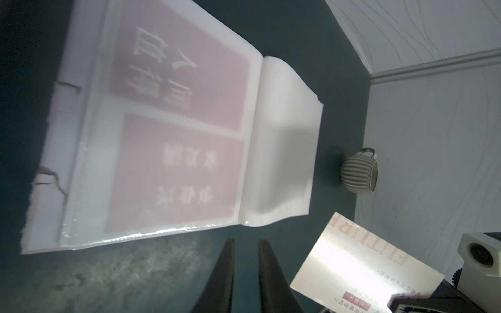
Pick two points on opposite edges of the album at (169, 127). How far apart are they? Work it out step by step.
True size ~ 39.8 cm
Endpoints: (48, 127), (319, 127)
Apparent size = 319 - 48 = 271 px
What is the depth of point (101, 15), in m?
0.137
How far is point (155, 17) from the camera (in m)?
0.161
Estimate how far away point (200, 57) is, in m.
0.191
